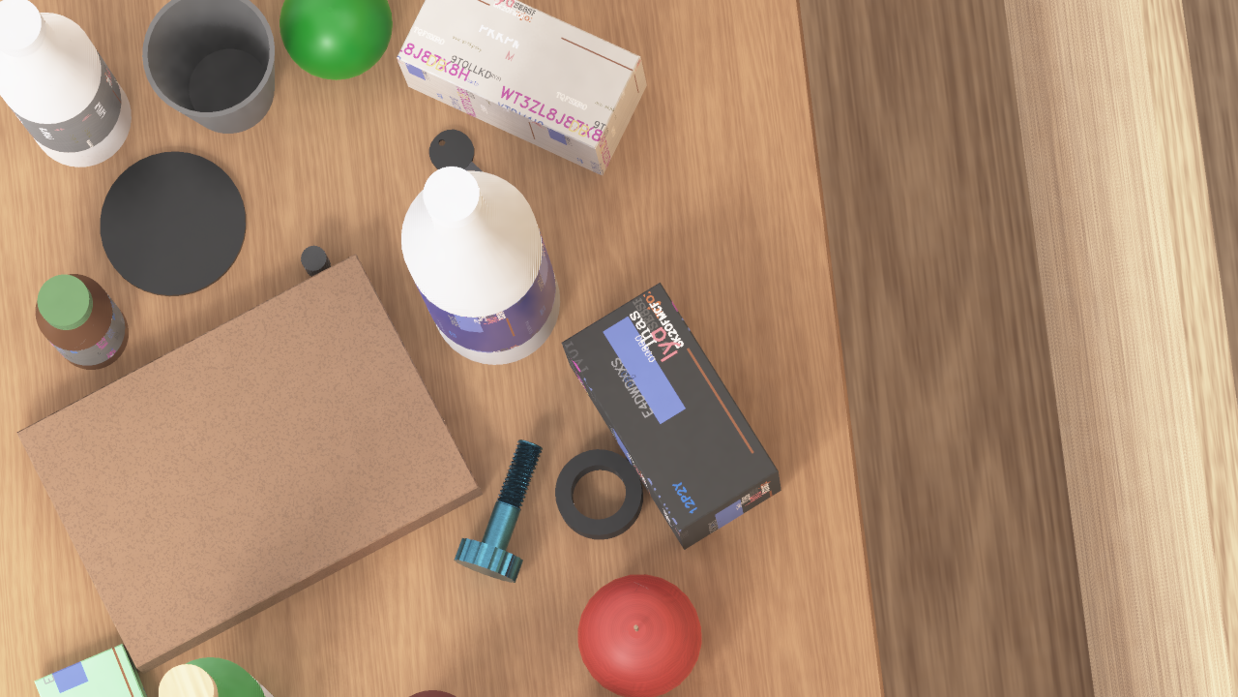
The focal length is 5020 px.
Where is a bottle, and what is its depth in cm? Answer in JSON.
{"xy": [481, 265], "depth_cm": 274.5}
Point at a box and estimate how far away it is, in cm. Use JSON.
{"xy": [525, 75], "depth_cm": 291.2}
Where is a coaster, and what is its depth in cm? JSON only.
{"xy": [173, 224], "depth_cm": 297.9}
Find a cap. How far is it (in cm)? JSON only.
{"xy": [314, 260], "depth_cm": 295.0}
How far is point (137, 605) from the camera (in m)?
2.912
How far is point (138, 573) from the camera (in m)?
2.915
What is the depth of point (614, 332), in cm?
288.0
